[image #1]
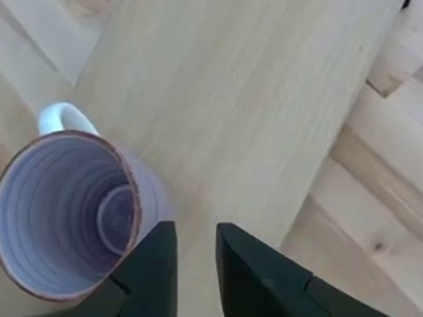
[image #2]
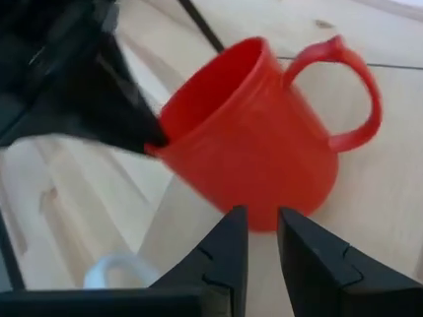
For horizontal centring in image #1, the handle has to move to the right.
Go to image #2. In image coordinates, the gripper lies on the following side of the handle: left.
